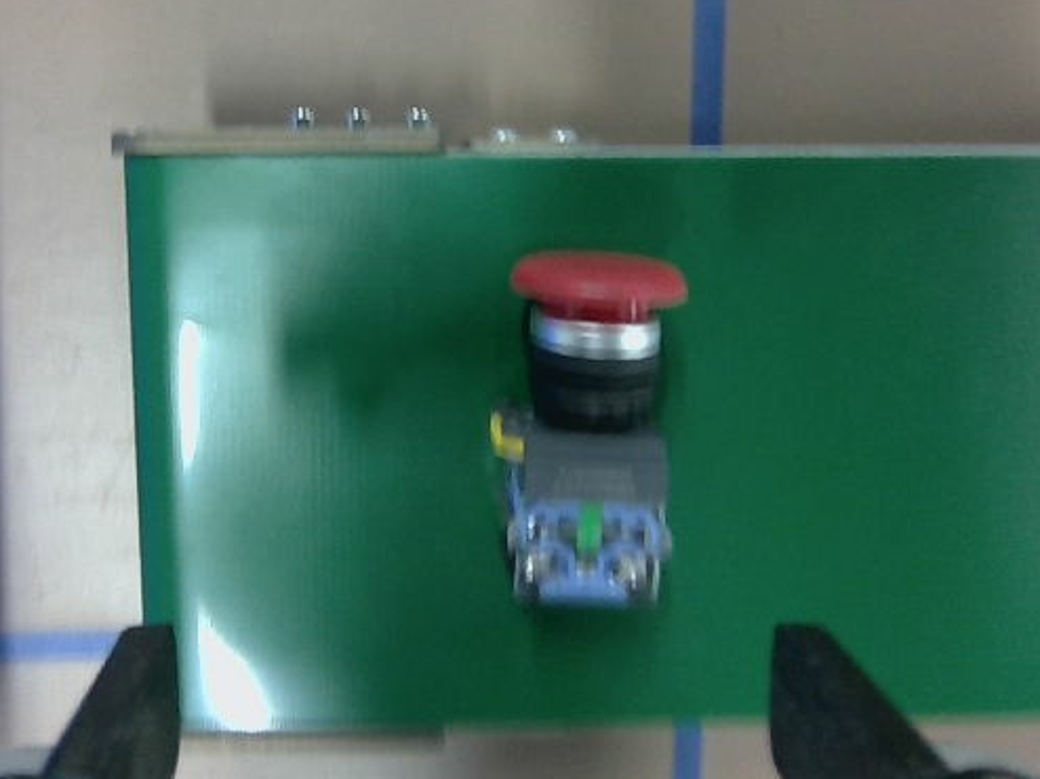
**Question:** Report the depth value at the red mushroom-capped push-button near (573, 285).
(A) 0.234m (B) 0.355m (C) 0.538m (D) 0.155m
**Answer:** A

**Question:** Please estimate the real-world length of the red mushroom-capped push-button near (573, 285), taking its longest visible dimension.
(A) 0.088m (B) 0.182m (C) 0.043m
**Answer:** C

